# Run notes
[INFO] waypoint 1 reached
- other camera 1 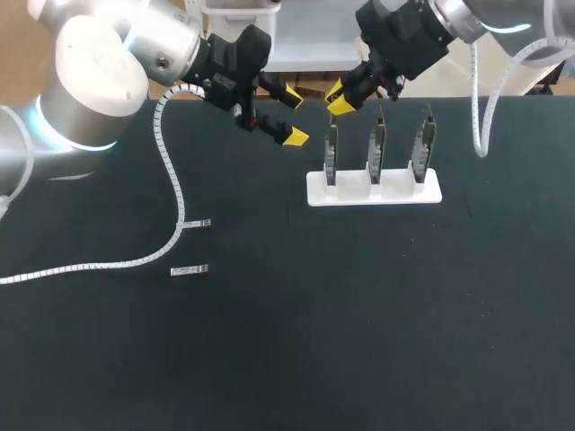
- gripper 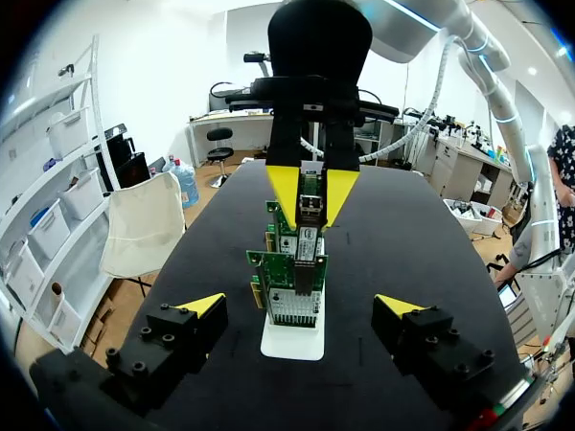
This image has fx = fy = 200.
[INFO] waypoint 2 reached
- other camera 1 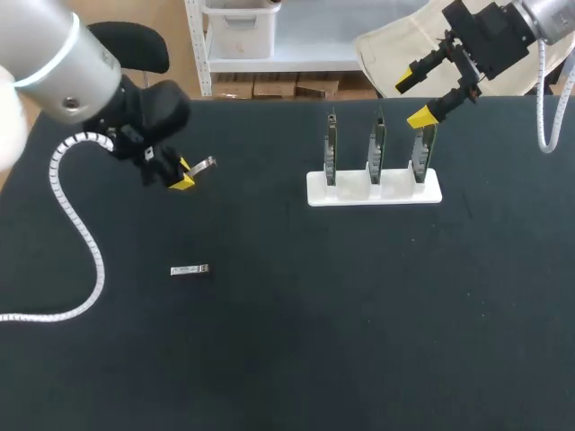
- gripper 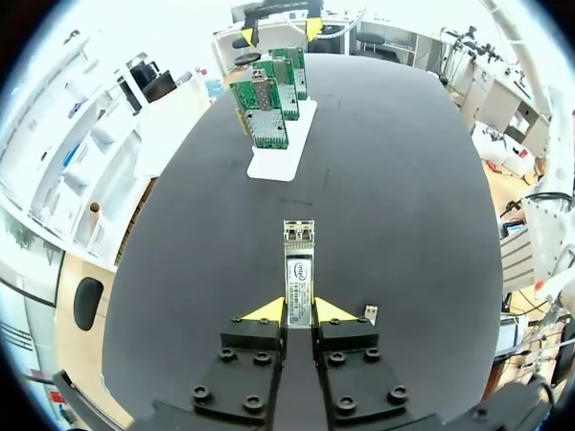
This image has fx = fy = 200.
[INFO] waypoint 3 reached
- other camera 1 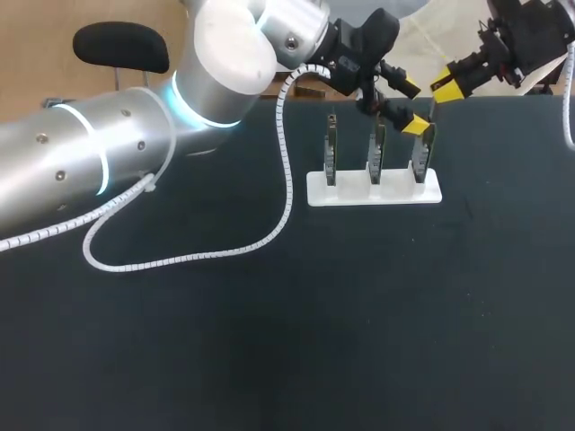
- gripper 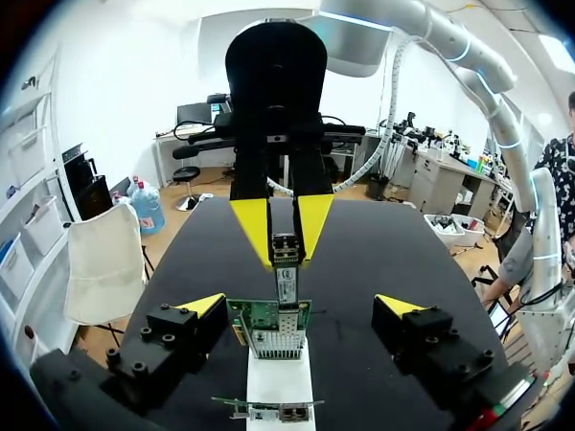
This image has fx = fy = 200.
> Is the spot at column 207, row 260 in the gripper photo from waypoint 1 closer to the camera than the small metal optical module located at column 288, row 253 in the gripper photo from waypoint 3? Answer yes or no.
No.
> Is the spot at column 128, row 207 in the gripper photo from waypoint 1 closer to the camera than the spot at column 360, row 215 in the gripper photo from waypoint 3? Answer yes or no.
No.
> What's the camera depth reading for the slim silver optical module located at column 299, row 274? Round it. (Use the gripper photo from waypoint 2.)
4 in.
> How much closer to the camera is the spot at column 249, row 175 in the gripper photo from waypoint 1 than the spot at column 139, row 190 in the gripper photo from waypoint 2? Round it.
25 in.
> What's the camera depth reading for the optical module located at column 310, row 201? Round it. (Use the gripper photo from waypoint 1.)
5 in.
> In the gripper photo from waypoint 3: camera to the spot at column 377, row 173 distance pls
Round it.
98 in.
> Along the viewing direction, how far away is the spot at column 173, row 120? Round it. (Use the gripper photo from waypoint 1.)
83 in.
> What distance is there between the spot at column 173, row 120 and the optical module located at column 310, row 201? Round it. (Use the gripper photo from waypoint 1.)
109 in.
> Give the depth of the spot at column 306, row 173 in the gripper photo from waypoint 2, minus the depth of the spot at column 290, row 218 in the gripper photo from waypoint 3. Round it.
-7 in.
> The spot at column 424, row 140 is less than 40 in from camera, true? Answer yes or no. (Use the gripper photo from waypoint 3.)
No.
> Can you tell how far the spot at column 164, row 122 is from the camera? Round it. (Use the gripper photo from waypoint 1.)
77 in.
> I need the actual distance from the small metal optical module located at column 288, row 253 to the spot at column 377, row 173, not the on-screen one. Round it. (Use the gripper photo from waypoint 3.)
107 in.
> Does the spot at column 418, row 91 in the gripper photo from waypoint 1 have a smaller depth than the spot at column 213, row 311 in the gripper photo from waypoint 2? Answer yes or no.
No.
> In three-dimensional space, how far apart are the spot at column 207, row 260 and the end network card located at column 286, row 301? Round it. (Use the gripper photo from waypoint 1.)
9 in.
